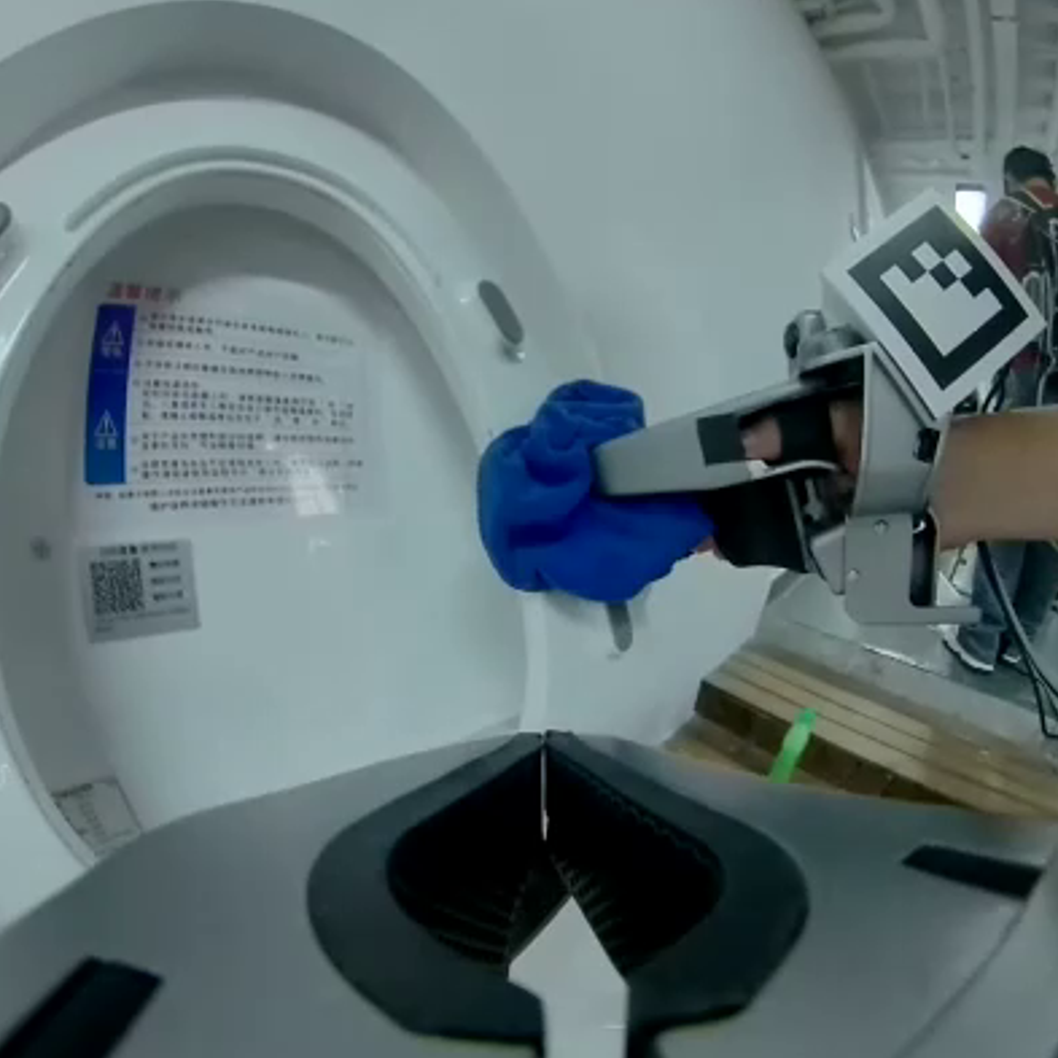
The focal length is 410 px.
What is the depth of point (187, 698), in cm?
14.1
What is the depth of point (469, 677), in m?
0.26
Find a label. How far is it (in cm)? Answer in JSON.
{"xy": [214, 407], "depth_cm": 15.4}
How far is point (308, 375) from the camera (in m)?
0.19
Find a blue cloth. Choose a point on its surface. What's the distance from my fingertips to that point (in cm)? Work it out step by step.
Where the fingertips would meet: pixel (574, 712), depth: about 11.0 cm
Blue cloth: pixel (555, 537), depth: about 18.5 cm
Ahead = object depth - fingertip depth = 18.5 - 11.0 = 7.5 cm
Right of the fingertips: about -0.4 cm
Down from the fingertips: about -4.8 cm
Distance = sqrt(ahead^2 + right^2 + down^2) = sqrt(7.5^2 + (-0.4)^2 + (-4.8)^2) = 8.9 cm
